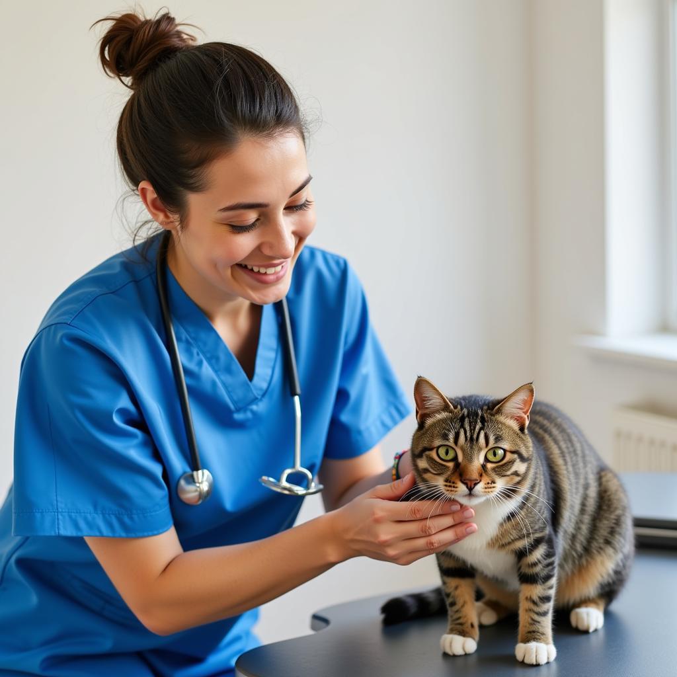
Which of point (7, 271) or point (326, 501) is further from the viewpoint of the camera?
point (7, 271)

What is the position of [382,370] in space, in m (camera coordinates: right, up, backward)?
(0.08, -0.06, -1.57)

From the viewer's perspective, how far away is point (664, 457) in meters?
2.31

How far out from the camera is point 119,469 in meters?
1.19

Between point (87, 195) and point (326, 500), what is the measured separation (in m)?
1.05

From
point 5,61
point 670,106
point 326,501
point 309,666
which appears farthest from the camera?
point 670,106

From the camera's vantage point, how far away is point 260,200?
120 centimetres

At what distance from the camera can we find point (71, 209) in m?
2.17

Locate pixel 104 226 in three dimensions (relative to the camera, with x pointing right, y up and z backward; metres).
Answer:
(-0.59, 0.28, -2.22)

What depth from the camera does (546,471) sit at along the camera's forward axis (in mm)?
1156

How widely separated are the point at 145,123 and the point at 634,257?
1.73 meters

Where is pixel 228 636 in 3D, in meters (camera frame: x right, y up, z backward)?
(-0.18, -0.47, -1.42)

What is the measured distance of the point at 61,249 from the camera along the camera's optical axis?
2.17 m

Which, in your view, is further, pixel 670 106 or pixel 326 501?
pixel 670 106

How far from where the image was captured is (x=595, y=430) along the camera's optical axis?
262cm

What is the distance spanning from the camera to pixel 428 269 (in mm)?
2699

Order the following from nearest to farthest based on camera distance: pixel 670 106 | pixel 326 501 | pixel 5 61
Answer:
1. pixel 326 501
2. pixel 5 61
3. pixel 670 106

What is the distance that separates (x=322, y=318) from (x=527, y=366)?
5.04ft

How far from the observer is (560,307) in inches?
108

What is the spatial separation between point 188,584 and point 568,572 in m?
0.51

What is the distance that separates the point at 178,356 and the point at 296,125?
0.37 meters

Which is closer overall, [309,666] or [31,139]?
[309,666]

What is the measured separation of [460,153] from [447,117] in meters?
0.12
